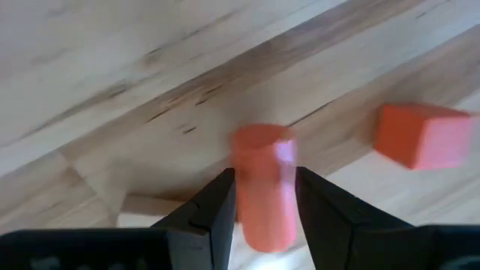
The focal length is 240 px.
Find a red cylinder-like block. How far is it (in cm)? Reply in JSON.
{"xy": [262, 196], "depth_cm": 11.6}
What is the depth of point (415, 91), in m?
0.150
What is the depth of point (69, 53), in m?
0.103
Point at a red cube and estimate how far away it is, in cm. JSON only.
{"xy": [421, 135], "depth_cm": 12.8}
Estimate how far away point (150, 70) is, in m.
0.112
